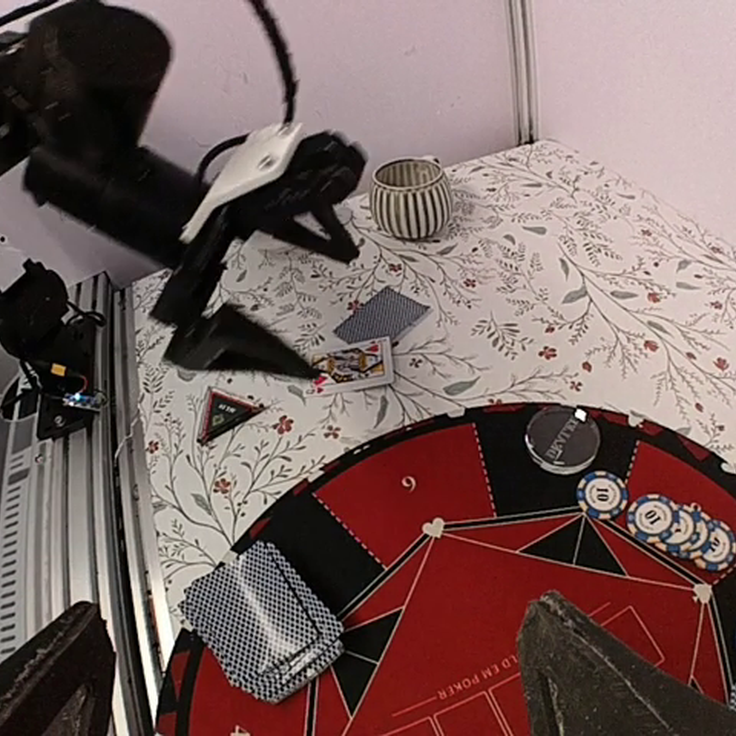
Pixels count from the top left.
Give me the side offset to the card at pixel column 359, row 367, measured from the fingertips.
4.7 centimeters to the right
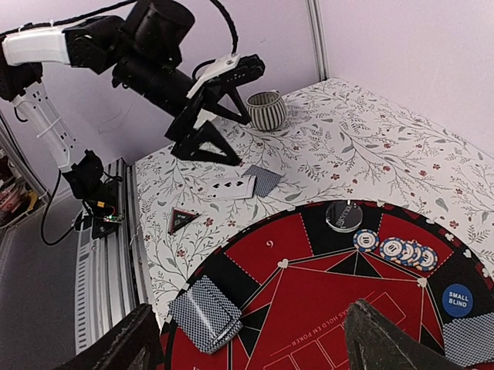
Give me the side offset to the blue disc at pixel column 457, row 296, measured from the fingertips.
27.4 centimeters to the right
